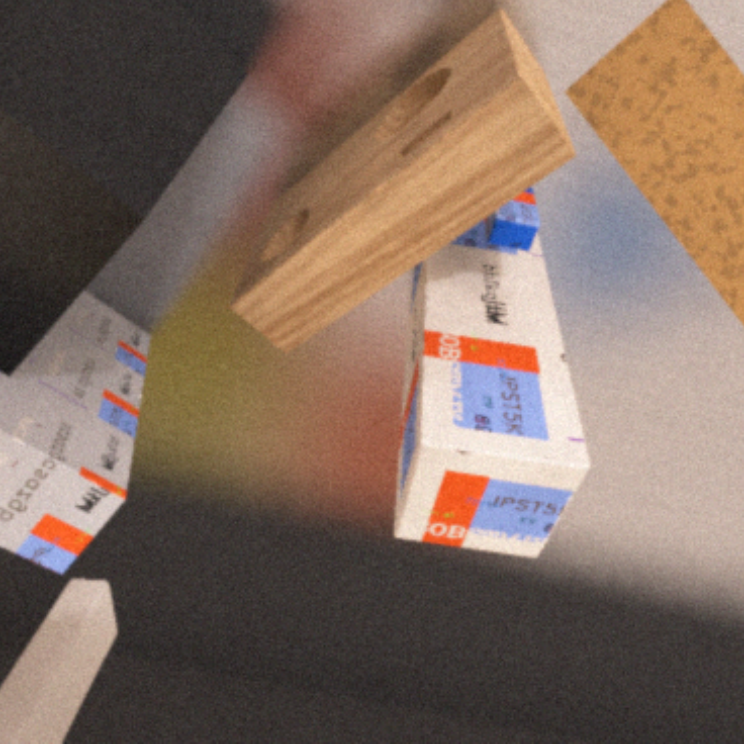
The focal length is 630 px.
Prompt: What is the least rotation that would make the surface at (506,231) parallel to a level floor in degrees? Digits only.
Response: 1

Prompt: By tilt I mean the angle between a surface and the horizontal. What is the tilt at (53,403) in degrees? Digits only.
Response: 61

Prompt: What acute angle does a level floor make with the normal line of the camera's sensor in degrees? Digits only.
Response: 47

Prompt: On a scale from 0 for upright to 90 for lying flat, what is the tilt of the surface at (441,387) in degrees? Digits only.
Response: 0

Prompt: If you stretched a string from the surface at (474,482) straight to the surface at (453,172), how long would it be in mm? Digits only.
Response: 84

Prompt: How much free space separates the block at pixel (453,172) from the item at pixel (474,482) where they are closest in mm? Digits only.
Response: 16

